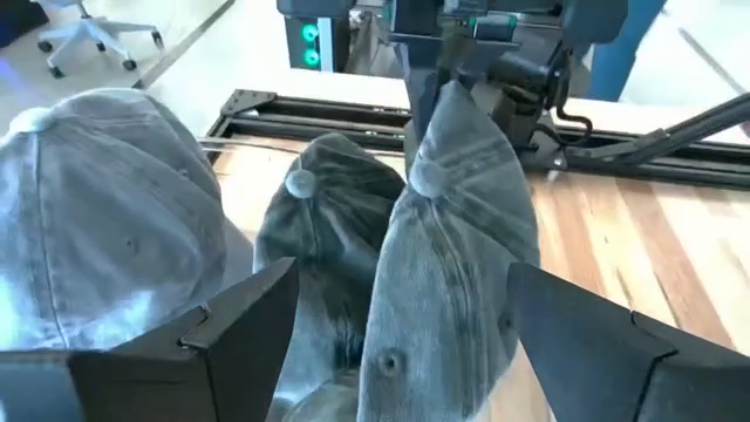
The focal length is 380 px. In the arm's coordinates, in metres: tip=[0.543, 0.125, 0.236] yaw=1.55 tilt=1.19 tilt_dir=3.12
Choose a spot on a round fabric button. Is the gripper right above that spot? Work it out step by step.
Round fabric button: at (300, 182)
Going straight down, the gripper lands at: (405, 348)
Error right in the picture ≈ -0.051 m
Error up in the picture ≈ 0.090 m
Picture right, in the arm's axes = (cos(yaw), sin(yaw)) = (cos(1.55), sin(1.55)) = (0.021, 1.000)
Picture up, in the arm's axes = (-sin(yaw), cos(yaw)) = (-1.000, 0.021)
Move = error right × picture right + error up × picture up = -0.051 × (0.021, 1.000) + 0.090 × (-1.000, 0.021) = (-0.091, -0.049) m
Target = tip + move = (0.543, 0.125) + (-0.091, -0.049) = (0.452, 0.076) m
Length of the move = √((-0.091)² + (-0.049)²) = 0.103 m
Lined up (within 0.02 m)? 0.103 ≥ 0.02, so no
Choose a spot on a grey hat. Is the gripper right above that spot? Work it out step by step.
Grey hat: at (324, 226)
Going straight down, the gripper lands at: (405, 348)
Error right in the picture ≈ -0.038 m
Error up in the picture ≈ 0.072 m
Picture right, in the arm's axes = (cos(yaw), sin(yaw)) = (cos(1.55), sin(1.55)) = (0.021, 1.000)
Picture up, in the arm's axes = (-sin(yaw), cos(yaw)) = (-1.000, 0.021)
Move = error right × picture right + error up × picture up = -0.038 × (0.021, 1.000) + 0.072 × (-1.000, 0.021) = (-0.073, -0.036) m
Target = tip + move = (0.543, 0.125) + (-0.073, -0.036) = (0.470, 0.089) m
Length of the move = √((-0.073)² + (-0.036)²) = 0.081 m
Lined up (within 0.02 m)? 0.081 ≥ 0.02, so no
